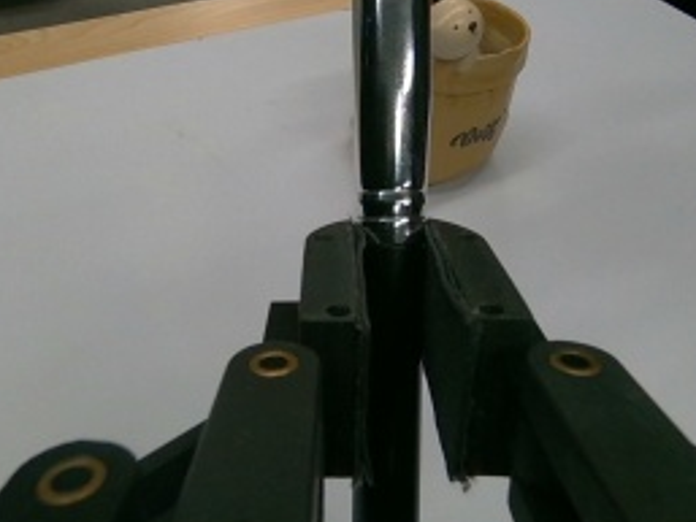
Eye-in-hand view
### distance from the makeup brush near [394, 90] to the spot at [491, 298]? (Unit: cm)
3.3cm

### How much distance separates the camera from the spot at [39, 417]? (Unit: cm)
21.7cm

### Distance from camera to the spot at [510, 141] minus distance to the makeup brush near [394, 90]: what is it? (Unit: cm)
27.3cm

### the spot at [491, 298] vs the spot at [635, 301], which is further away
the spot at [635, 301]

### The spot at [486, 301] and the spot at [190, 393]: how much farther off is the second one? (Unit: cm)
15.4cm

